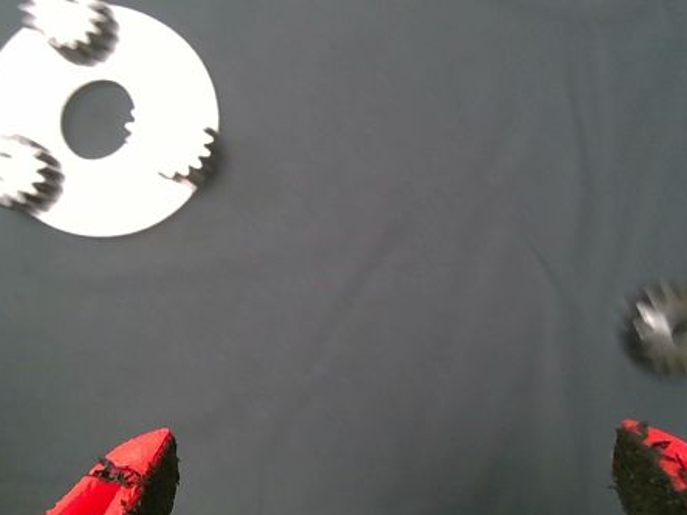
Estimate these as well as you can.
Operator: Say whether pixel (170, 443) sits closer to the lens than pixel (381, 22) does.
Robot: Yes
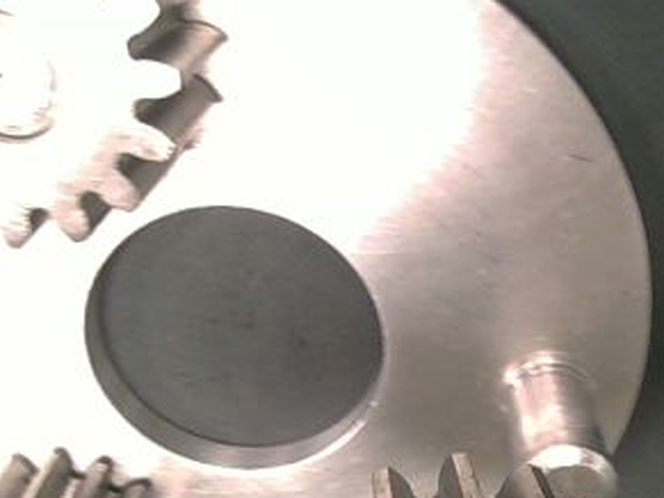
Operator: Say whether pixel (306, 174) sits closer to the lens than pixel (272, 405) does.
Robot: Yes
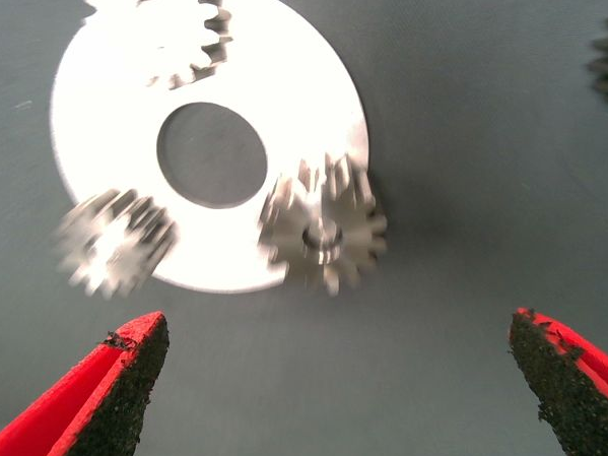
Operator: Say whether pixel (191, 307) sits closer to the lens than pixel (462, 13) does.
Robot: No
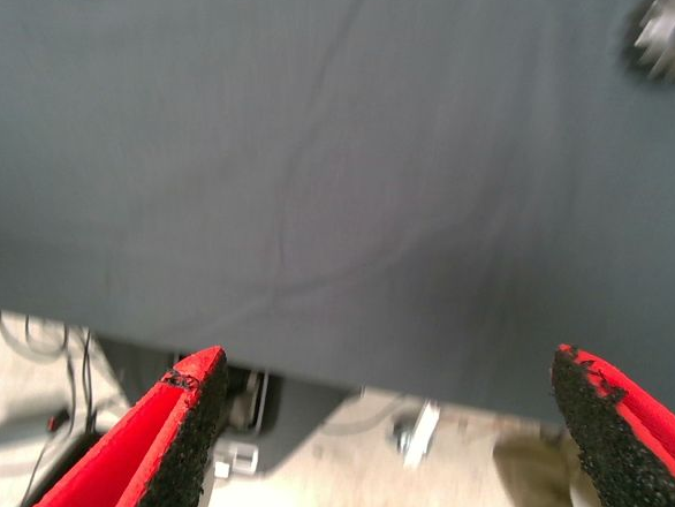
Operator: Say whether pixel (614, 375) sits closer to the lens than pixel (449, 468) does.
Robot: Yes
